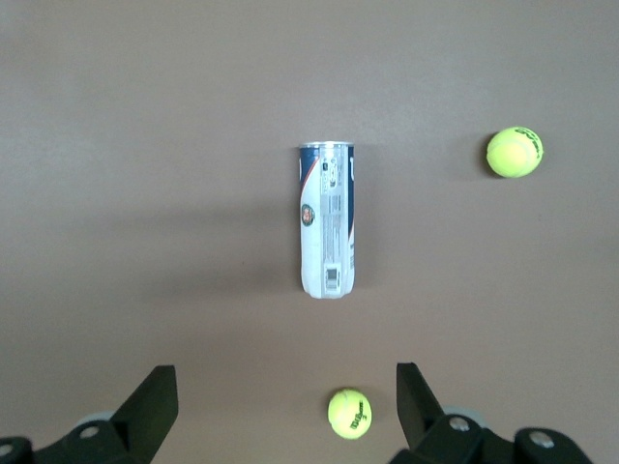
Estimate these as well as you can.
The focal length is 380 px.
* **the can at pixel (325, 161) grasp width:** 71 millimeters
* **the can at pixel (325, 161) depth estimate:** 475 millimeters
* **the can at pixel (325, 161) size along longest axis:** 206 millimeters
